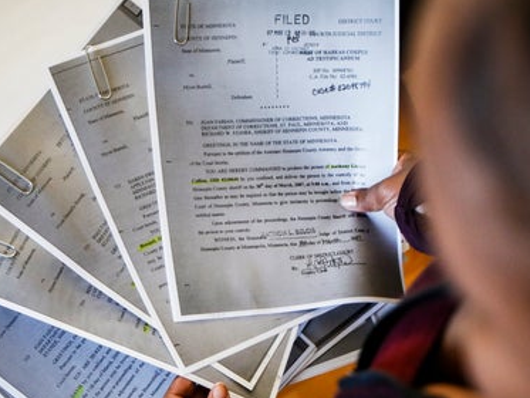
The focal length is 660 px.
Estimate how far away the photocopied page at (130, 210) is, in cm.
65.7
